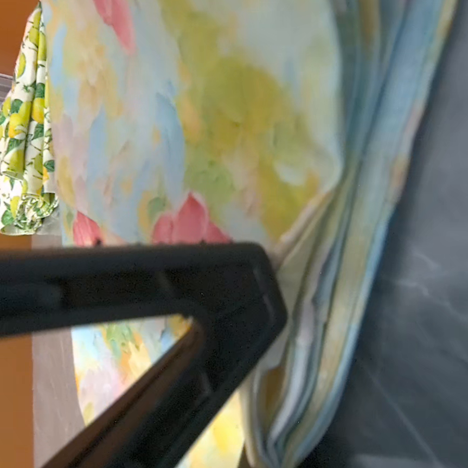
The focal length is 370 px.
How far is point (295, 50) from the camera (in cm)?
6.5
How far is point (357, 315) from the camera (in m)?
0.079
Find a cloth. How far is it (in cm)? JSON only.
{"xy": [24, 160], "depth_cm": 34.4}
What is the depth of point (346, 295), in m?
0.078
